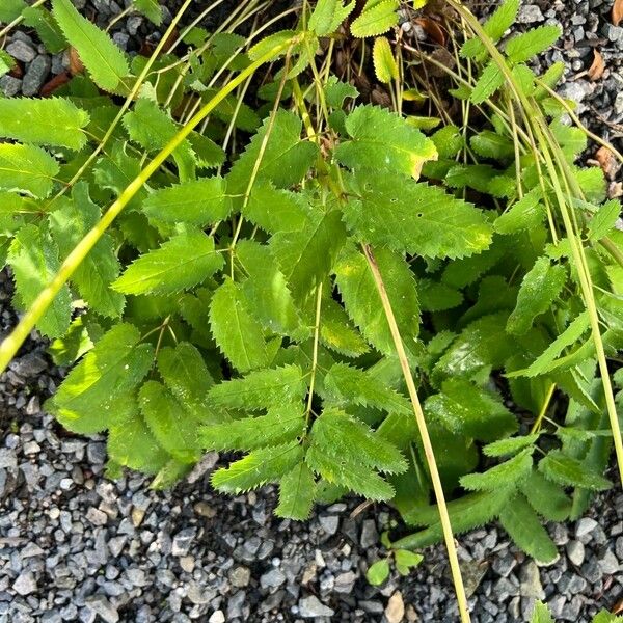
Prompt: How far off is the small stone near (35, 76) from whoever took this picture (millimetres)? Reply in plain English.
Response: The small stone near (35, 76) appears at a camera distance of 607 millimetres.

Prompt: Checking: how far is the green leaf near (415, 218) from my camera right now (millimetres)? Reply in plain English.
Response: The estimated depth of the green leaf near (415, 218) from the camera is 466 millimetres.

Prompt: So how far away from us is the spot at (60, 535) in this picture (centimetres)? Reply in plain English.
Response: The distance between the lens and the spot at (60, 535) is 60.7 centimetres.

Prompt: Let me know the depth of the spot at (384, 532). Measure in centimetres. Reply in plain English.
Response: The estimated depth of the spot at (384, 532) from the camera is 61.4 centimetres.

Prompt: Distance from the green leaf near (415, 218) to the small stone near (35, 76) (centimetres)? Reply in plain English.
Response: distance from the small stone near (35, 76) to the green leaf near (415, 218) is roughly 23.8 centimetres

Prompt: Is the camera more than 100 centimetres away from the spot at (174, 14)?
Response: nope

